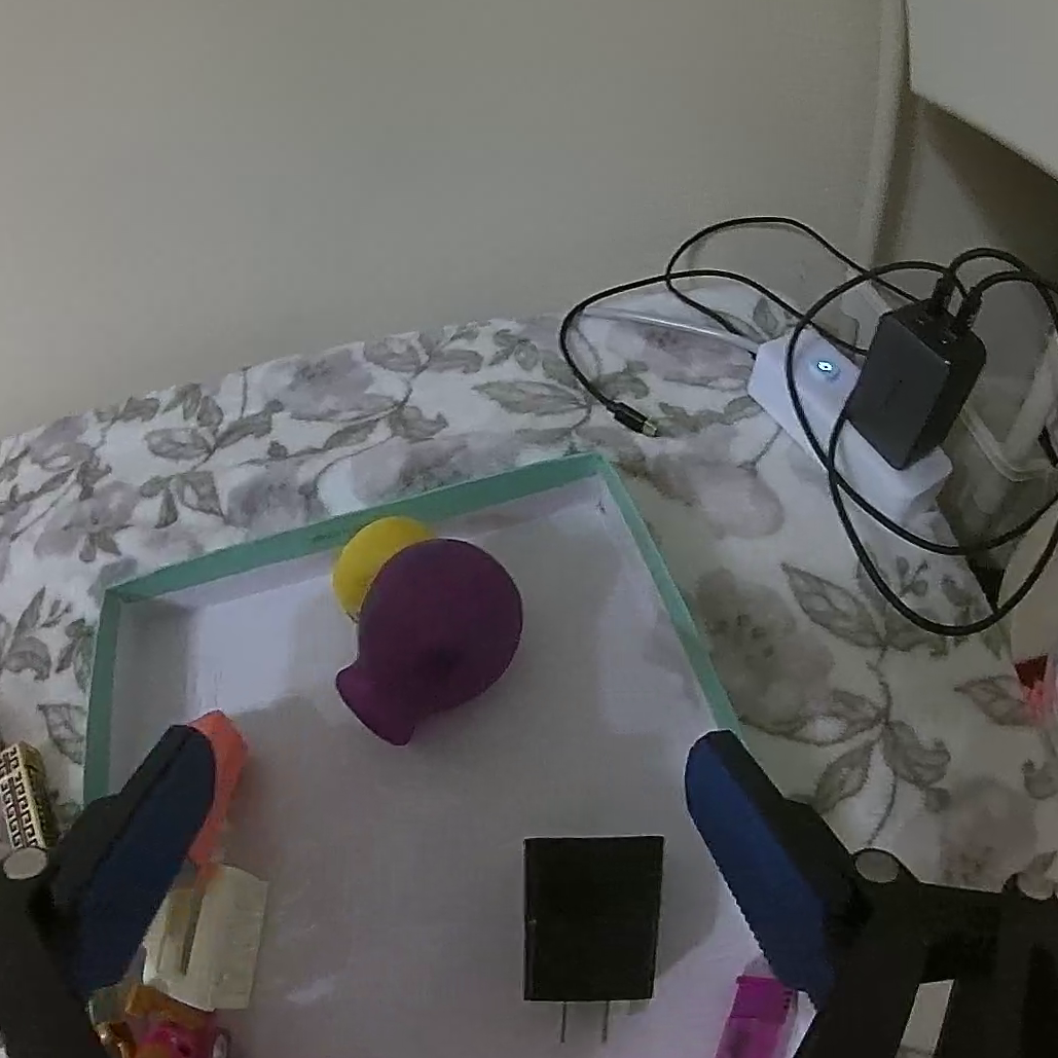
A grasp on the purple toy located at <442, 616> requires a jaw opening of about 6.9cm.
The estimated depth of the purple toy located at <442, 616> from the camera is 19.6cm.
